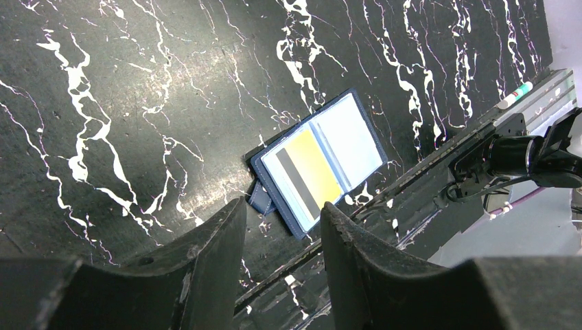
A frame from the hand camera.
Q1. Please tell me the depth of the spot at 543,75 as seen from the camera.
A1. 546 millimeters.

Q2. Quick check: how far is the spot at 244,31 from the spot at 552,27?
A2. 607 millimeters.

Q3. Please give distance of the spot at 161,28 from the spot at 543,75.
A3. 657 millimeters.

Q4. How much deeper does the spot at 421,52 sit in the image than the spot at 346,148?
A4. 59 millimeters.

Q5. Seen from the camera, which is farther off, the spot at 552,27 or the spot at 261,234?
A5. The spot at 552,27.

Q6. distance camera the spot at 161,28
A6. 255 millimeters.

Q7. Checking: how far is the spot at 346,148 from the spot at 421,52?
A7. 184 millimeters.

